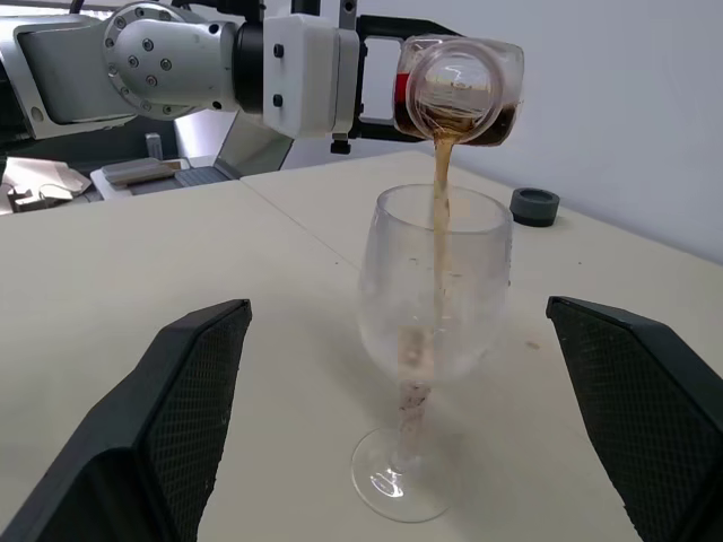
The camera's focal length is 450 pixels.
[request] How far is the surface at (229, 346) to the surface at (510, 488) in cm? Tell me briefly.
[reply] Close to 23.9 cm.
[request] Find any drink and give the pixel. If it isn't there, say 'null'.
[reply] (440, 188)
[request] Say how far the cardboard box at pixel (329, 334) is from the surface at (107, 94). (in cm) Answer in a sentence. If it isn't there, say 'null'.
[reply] null
[request] Camera-to-surface at (689, 446) range in cm? Tell me briefly.
[reply] Roughly 6.1 cm.
